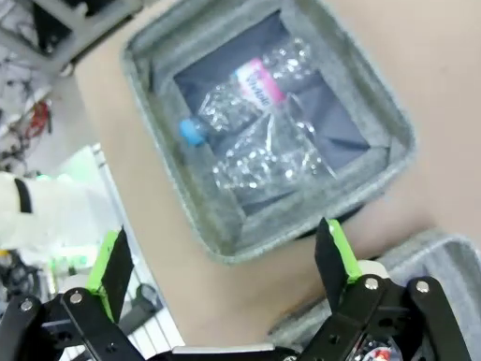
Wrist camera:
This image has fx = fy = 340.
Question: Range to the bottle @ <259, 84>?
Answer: 39.6 centimeters

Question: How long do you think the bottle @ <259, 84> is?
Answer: 18.3 centimeters

